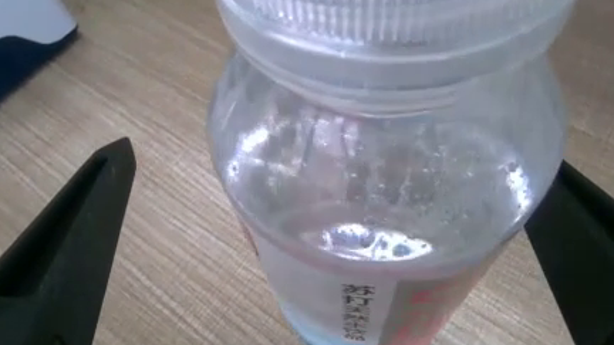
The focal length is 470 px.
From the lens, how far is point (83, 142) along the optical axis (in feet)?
0.966

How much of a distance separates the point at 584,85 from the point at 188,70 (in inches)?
10.19

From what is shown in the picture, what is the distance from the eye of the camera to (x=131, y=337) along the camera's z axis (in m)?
0.228

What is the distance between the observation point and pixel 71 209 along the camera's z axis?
3.53 inches

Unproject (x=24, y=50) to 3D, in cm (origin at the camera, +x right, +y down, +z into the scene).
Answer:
(-18.6, -8.1, 29.5)

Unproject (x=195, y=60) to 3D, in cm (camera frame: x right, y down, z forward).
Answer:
(-8.0, -8.1, 33.0)

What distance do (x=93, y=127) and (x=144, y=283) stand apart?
0.121 metres

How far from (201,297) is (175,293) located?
0.046 ft

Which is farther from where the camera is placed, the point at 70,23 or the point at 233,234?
the point at 70,23

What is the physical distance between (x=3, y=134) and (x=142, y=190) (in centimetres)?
11.9

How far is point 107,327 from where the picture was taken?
0.757 feet

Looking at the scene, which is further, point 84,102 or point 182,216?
point 84,102

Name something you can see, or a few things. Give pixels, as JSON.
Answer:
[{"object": "bottle", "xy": [378, 205]}]

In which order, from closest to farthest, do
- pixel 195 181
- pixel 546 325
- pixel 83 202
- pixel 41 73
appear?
pixel 83 202, pixel 546 325, pixel 195 181, pixel 41 73

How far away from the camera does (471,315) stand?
0.749ft

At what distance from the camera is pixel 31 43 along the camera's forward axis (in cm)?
29.6

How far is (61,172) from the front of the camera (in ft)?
0.929

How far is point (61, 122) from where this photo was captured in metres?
0.305
